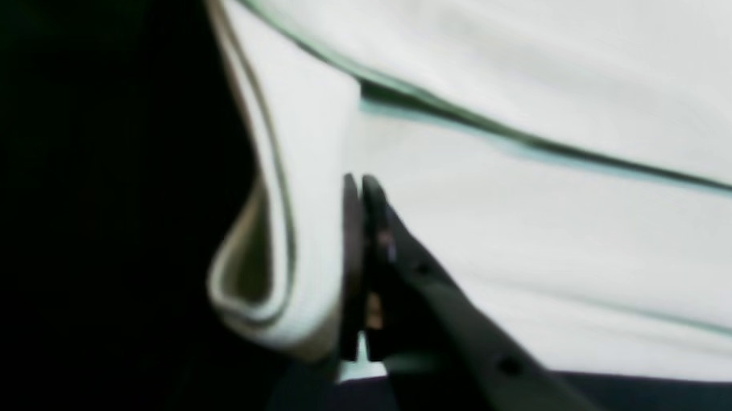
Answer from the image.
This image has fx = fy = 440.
Query: Which is nearer in depth, the point at <655, 191> or the point at <502, 37>?
Result: point at <502, 37>
Query: I want to know how far the point at <723, 215> is from the camera. Report lengths in millimetres. Leave out the unit.
Result: 159
Query: How far does the point at <393, 102> lie from the point of view of this shot (millimetres)? Leave out the unit.
Result: 131
Query: What's the distance from my viewpoint to the point at <568, 319> (millimetres)? Leave out the unit.
Result: 146
Query: The point at <424, 145> — depth (millimetres)? Leave out the unit.
Result: 133
